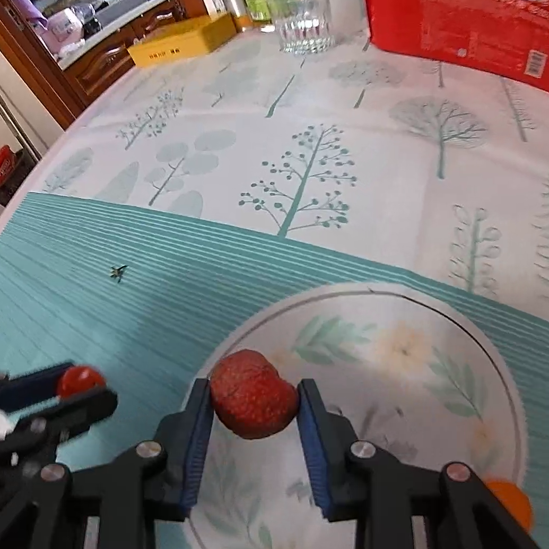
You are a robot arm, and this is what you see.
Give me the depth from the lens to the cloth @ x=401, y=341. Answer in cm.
16.5 cm or so.

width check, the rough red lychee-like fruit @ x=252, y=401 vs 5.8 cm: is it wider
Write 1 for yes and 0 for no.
0

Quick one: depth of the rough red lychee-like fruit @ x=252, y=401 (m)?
Roughly 0.104 m from the viewpoint.

